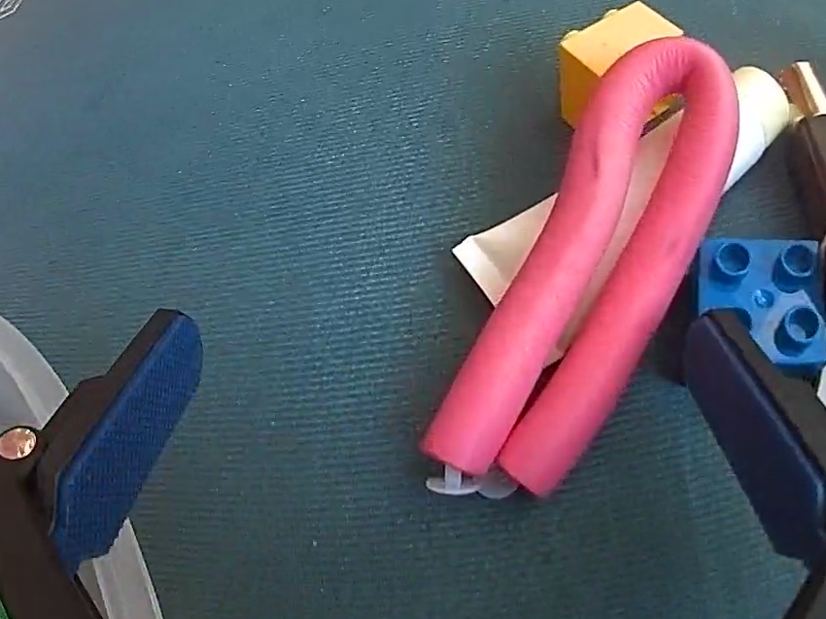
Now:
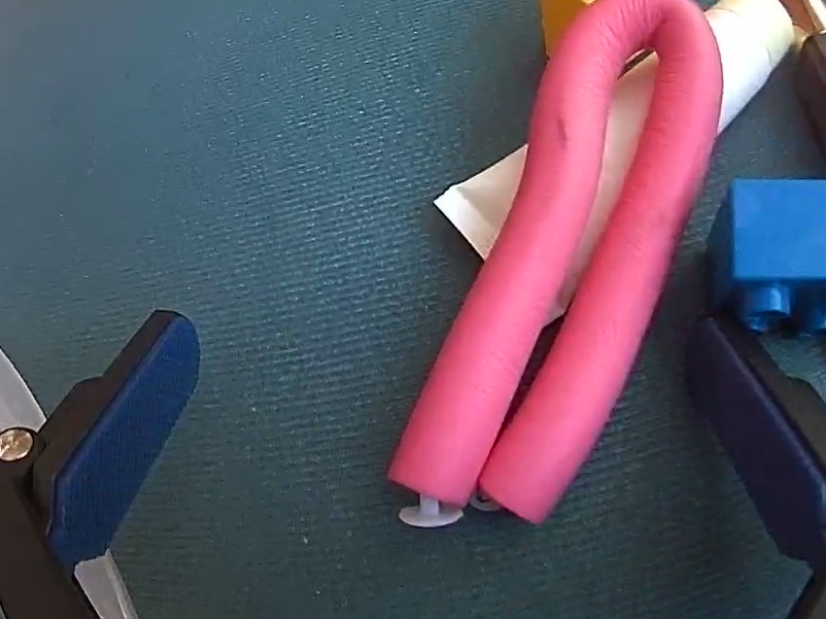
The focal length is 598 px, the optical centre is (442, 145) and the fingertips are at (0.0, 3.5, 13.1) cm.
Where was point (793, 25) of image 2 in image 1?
[790, 106]
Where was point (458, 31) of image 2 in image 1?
[481, 85]
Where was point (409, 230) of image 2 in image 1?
[426, 272]
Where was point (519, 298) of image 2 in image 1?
[546, 305]
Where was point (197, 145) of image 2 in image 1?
[224, 167]
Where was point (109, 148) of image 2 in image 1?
[138, 163]
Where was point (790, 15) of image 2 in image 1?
[788, 96]
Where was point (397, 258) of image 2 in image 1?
[414, 296]
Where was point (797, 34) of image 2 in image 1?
[792, 114]
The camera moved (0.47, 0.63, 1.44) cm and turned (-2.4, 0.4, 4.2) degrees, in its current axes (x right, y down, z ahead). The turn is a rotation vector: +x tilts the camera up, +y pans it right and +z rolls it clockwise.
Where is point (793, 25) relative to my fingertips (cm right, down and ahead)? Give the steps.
In image 1: (790, 106)
Lens distortion: too large to triangulate
Depth by eye ≈ 13.8 cm
Right of the camera ≈ 9.4 cm
Down from the camera ≈ -3.2 cm
Offset = (right, down, depth) − fingertips = (9.4, -3.2, 13.8) − (0.0, 3.5, 13.1) = (9.4, -6.7, 0.7) cm
Would the fingertips close on that exact spot? no
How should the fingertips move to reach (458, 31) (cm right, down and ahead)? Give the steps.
In image 1: (481, 85)
Lens distortion: small
With the camera's turn undone = (481, 85) rotated by (2.4, -0.4, -4.2) degrees = (472, 57)
Parallax in y = 57 − 31 = 26 px
Pixels from centre = 57 − 145 = -88 px
Depth = (focal length × move down − pixels from centre × move ahead) ÷ parallax = (598 × 0.63 − (-88) × 1.44) ÷ 26 = (376.74 − (-126.72)) ÷ 26 = 503.46 ÷ 26 = 19.4 cm
Right of the camera = (x − centre x) × depth ÷ focal length = (458 − 442) × 19.4 ÷ 598 = 0.5 cm
Down from the camera = (y − centre y) × depth ÷ focal length = (31 − 145) × 19.4 ÷ 598 = -3.7 cm
Offset = (right, down, depth) − fingertips = (0.5, -3.7, 19.4) − (0.0, 3.5, 13.1) = (0.5, -7.2, 6.3) cm
Would the fingertips close on that exact spot? no
